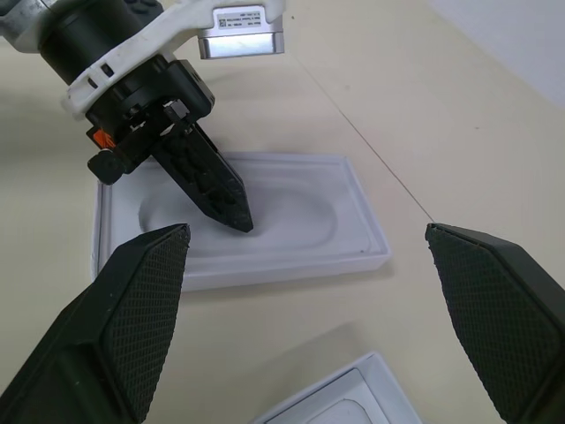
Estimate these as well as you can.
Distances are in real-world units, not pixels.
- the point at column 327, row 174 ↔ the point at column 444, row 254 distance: 7.5 inches
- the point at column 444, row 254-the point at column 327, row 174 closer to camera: the point at column 444, row 254
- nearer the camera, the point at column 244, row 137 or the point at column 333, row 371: the point at column 333, row 371
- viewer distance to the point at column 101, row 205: 8.2 inches
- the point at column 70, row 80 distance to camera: 6.8 inches
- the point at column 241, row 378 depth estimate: 6.7 inches
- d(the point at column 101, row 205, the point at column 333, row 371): 6.5 inches
